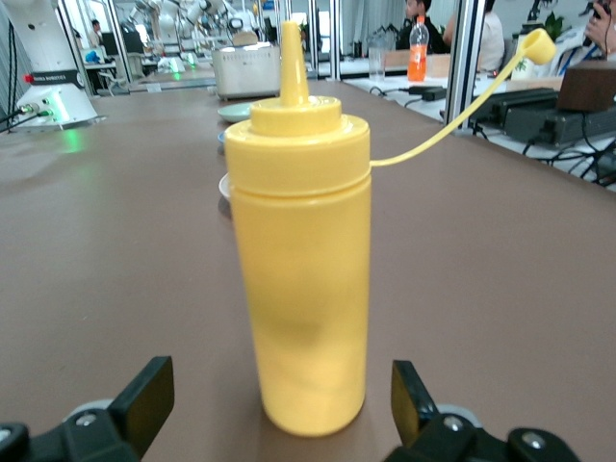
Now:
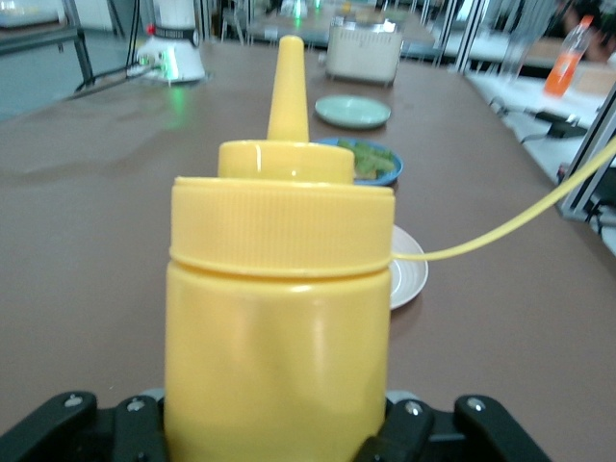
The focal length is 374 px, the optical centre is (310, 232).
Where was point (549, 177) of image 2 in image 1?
[434, 118]
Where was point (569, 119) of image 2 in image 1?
[434, 86]
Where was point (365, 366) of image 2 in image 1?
moved
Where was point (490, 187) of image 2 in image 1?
[391, 131]
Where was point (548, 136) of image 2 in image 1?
[423, 99]
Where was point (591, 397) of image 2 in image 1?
[522, 214]
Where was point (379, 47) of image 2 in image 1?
[261, 62]
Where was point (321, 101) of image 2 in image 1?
[225, 108]
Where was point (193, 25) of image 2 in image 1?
[75, 68]
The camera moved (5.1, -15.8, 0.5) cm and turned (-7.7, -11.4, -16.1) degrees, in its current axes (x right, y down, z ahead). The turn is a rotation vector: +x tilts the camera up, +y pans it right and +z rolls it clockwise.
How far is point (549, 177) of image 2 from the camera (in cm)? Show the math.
Same point in image 1: (434, 118)
Lens distortion: small
With the camera's turn undone = (434, 118) rotated by (7.7, 11.4, 16.1) degrees = (572, 103)
Shift in y = 103 − 177 = -74 px
Pixels from centre = 103 − 232 = -129 px
Depth = (focal length × move down − pixels from centre × move ahead) / shift = (374 × (-15.8) − (-129) × 0.5) / (-74) = (-5909.2 − (-64.5)) / (-74) = -5844.7 / (-74) = 79.0 cm
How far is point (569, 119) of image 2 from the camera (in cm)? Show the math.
Same point in image 1: (434, 86)
Lens distortion: small
With the camera's turn undone = (434, 86) rotated by (7.7, 11.4, 16.1) degrees = (586, 65)
Shift in y = 65 − 119 = -54 px
Pixels from centre = 65 − 232 = -167 px
Depth = (focal length × move down − pixels from centre × move ahead) / shift = (374 × (-15.8) − (-167) × 0.5) / (-54) = (-5909.2 − (-83.5)) / (-54) = -5825.7 / (-54) = 107.9 cm
